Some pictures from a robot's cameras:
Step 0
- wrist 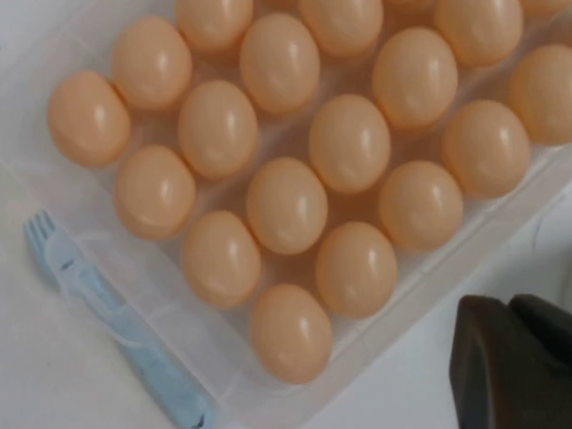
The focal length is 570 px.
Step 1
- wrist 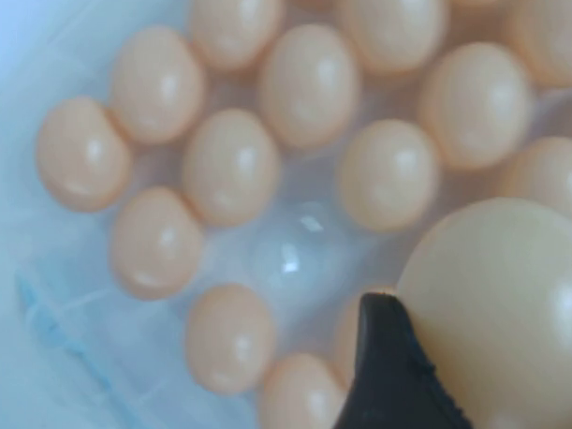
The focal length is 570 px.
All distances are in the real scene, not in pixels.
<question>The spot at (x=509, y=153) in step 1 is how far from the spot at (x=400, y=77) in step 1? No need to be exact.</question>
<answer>0.06 m</answer>
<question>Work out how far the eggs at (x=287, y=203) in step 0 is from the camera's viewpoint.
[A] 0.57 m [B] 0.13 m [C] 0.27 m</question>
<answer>[C] 0.27 m</answer>
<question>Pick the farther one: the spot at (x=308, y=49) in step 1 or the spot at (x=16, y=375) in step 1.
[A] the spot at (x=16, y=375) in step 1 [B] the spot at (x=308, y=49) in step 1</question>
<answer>[A] the spot at (x=16, y=375) in step 1</answer>
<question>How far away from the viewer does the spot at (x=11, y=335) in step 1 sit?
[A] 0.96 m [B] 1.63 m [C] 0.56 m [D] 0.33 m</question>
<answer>[D] 0.33 m</answer>
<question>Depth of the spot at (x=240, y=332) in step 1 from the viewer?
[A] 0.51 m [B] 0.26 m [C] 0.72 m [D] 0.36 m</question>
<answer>[B] 0.26 m</answer>
